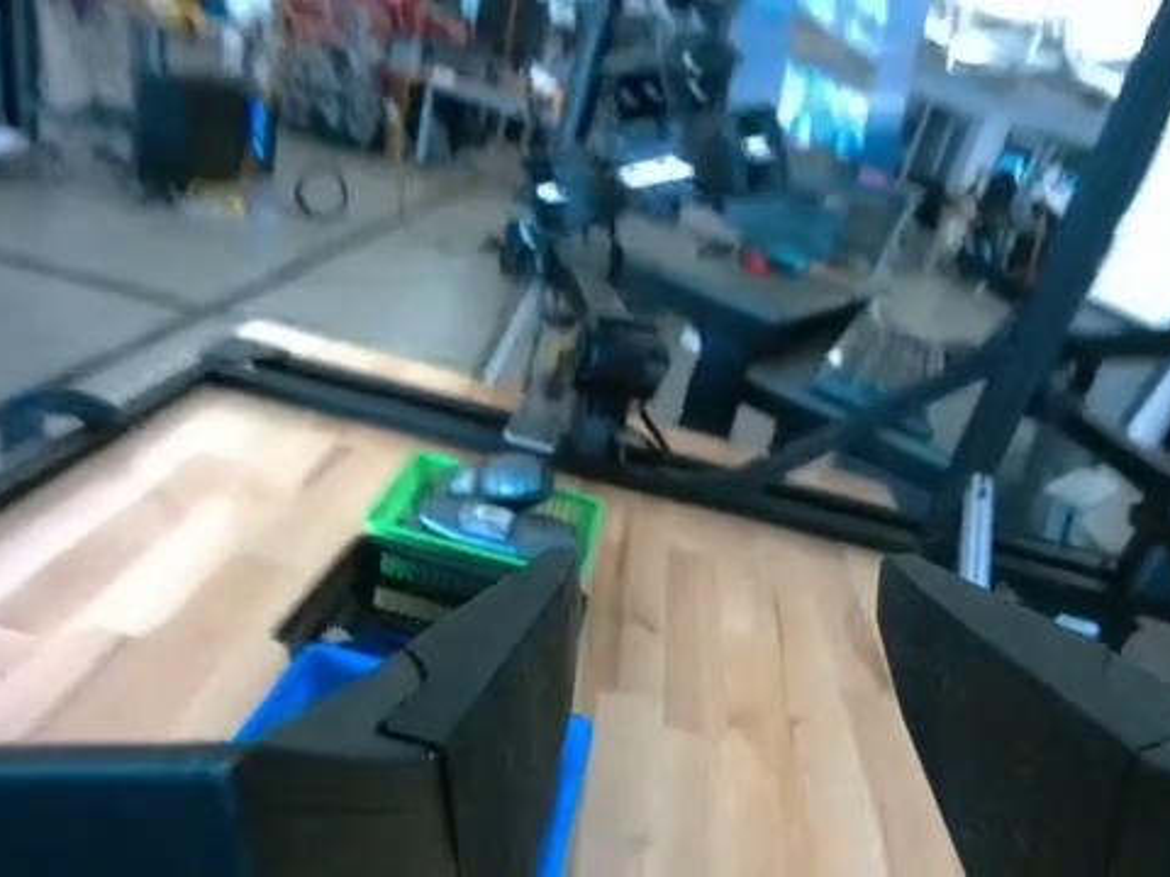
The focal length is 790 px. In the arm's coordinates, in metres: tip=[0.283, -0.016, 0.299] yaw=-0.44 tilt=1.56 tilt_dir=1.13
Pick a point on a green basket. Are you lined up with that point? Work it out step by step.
Green basket: pixel (474, 517)
Where the gripper would land if lowered vertically: below the picture
Error right in the picture ≈ -0.080 m
Error up in the picture ≈ 0.370 m
Picture right, in the arm's axes = (cos(yaw), sin(yaw)) = (cos(-0.44), sin(-0.44)) = (0.905, -0.426)
Picture up, in the arm's axes = (-sin(yaw), cos(yaw)) = (0.426, 0.905)
Move = error right × picture right + error up × picture up = -0.080 × (0.905, -0.426) + 0.370 × (0.426, 0.905) = (0.085, 0.369) m
New position = tip + move = (0.283, -0.016) + (0.085, 0.369) = (0.368, 0.353) m
Length of the move = √(0.085² + 0.369²) = 0.379 m
Lined up (within 0.02 m)? 0.379 ≥ 0.02, so no
